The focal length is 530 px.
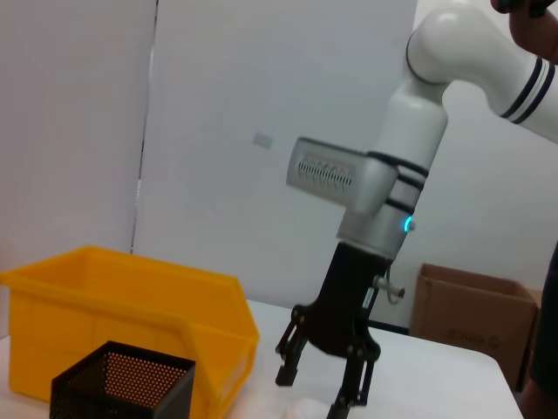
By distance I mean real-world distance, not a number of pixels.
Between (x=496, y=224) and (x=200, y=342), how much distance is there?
8.007ft

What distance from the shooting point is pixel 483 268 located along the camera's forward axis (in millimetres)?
2731

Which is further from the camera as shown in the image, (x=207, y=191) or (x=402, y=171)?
(x=207, y=191)

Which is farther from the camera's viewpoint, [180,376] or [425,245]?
[425,245]

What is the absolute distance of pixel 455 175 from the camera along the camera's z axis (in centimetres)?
268.1

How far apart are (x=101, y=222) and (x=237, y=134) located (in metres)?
0.25

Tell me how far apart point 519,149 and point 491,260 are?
1.864 ft

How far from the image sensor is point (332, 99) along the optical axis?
82.9 cm

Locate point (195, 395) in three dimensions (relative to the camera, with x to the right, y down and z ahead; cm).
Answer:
(-6.4, 15.2, 44.1)

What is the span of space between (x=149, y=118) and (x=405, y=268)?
216.0 centimetres

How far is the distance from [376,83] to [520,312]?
1901 mm

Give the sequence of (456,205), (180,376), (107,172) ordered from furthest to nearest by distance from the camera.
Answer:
(456,205), (107,172), (180,376)

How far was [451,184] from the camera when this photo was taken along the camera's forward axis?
2.69 metres

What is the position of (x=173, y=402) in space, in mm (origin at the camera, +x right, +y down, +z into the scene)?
(-65, 125, 351)

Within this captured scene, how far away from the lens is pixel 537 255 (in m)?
2.69

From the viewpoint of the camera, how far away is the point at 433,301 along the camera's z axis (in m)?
2.44

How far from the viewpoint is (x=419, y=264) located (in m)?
2.78

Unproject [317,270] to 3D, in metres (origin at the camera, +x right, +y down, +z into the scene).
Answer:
(0.073, 0.096, 0.873)

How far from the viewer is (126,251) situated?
2.967 feet

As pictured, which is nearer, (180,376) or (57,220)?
(180,376)

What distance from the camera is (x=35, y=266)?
51.3cm

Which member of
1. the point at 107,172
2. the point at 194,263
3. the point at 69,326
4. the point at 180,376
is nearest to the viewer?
the point at 180,376

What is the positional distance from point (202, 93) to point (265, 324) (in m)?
0.38
